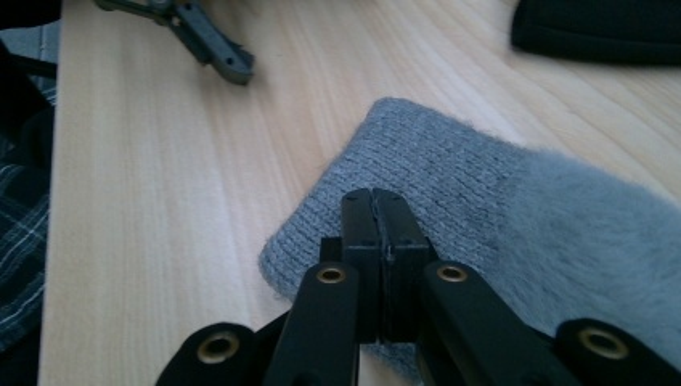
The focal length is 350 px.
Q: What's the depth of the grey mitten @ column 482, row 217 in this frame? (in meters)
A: around 0.11 m
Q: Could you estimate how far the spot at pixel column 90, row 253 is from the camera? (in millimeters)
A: around 145 mm
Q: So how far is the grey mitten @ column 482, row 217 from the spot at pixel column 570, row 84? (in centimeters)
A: around 9 cm
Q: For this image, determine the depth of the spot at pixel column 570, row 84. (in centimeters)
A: around 15 cm
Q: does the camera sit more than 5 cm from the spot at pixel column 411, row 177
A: yes
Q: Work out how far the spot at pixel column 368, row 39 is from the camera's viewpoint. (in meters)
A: around 0.18 m
